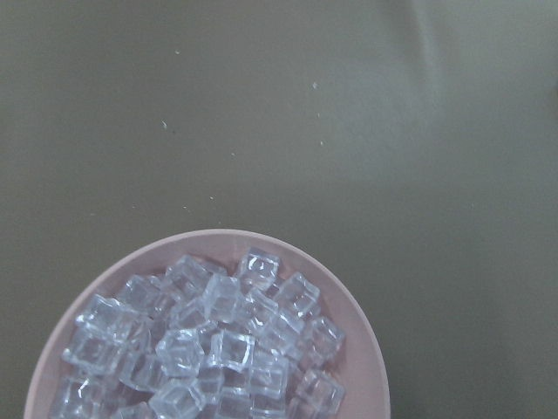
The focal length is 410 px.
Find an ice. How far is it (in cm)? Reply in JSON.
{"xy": [179, 349], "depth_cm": 25.9}
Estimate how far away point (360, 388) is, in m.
0.269
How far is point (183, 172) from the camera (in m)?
0.368
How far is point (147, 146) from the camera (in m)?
0.369
